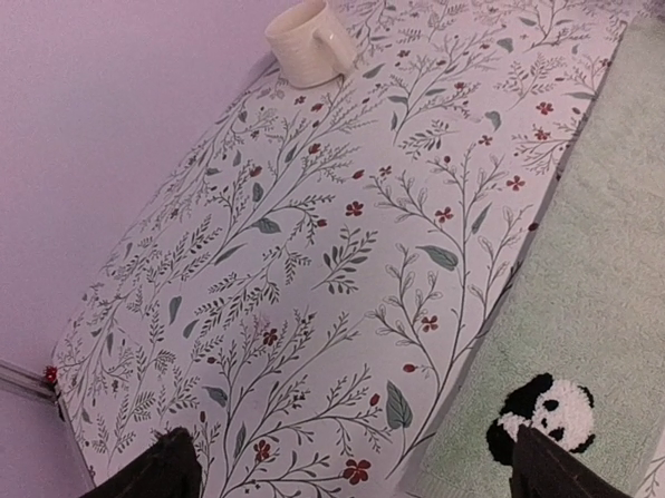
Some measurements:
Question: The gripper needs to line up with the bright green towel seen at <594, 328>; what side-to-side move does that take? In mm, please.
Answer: 148 mm to the right

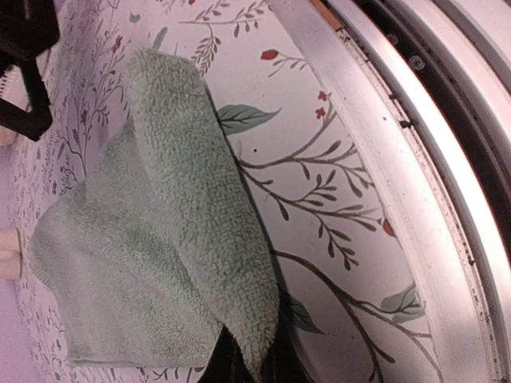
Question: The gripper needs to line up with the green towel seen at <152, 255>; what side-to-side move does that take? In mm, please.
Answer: 47 mm to the left

